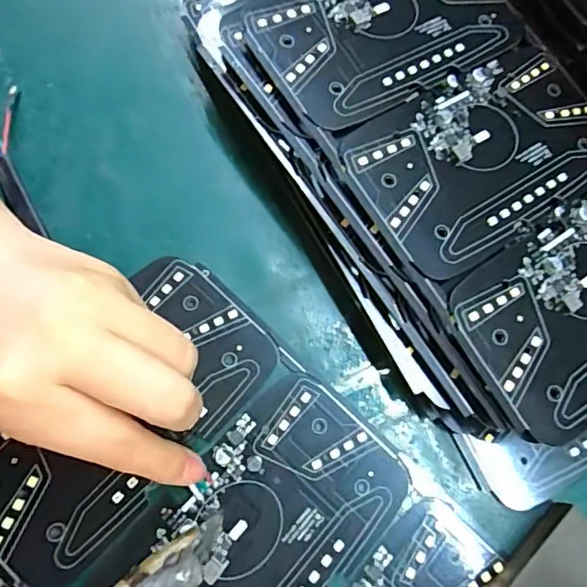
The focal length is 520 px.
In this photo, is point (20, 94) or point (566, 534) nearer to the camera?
point (566, 534)

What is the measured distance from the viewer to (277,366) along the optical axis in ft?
0.771

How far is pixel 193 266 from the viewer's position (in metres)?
0.246

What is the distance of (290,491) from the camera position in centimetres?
22.2

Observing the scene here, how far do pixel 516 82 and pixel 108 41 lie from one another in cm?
21.3

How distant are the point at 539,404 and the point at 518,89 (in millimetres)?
150

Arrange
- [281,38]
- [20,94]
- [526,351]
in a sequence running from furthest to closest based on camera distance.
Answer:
[20,94] → [281,38] → [526,351]

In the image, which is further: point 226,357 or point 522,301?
point 226,357

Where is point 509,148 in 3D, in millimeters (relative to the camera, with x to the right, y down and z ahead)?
(101, -67, 230)

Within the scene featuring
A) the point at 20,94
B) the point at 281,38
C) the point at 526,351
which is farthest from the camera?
the point at 20,94

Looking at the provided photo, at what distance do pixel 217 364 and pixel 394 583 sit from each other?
0.118 meters

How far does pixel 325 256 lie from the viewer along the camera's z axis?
242 millimetres

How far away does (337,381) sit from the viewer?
0.777 feet

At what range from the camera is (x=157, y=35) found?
11.22 inches

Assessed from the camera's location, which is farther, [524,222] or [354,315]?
[354,315]

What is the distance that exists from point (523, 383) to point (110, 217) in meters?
0.199

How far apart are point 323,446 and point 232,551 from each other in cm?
5.5

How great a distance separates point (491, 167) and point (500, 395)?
0.102 meters

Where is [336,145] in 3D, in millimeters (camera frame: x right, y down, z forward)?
(19, -64, 222)

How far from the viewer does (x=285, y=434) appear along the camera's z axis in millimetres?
227

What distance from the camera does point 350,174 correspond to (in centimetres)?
21.8

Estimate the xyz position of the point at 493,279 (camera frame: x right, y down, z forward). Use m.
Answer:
(0.084, -0.006, 0.211)

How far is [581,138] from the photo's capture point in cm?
23.8
